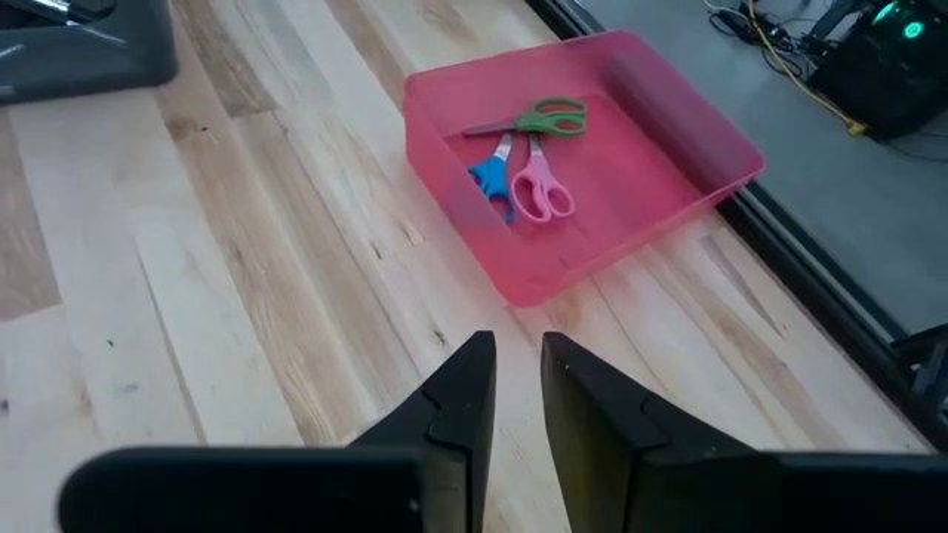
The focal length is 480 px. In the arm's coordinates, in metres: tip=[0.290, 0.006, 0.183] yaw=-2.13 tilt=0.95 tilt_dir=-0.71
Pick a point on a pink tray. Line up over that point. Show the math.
Pink tray: pixel (651, 133)
Where the gripper would land: (417, 488)
Gap right in the image ≈ 0.209 m
Gap up in the image ≈ 0.330 m
Image right, in the arm's axes = (cos(yaw), sin(yaw)) = (cos(-2.13), sin(-2.13)) = (-0.531, -0.848)
Image up, in the arm's axes = (-sin(yaw), cos(yaw)) = (0.848, -0.531)
Move = gap right · image right + gap up · image up = 0.209 · (-0.531, -0.848) + 0.330 · (0.848, -0.531) = (0.169, -0.352) m
Goal = tip + move = (0.290, 0.006) + (0.169, -0.352) = (0.459, -0.346) m
Length of the move = √(0.169² + (-0.352)²) = 0.390 m
Lined up before the move (within 0.02 m)? 0.390 ≥ 0.02, so no
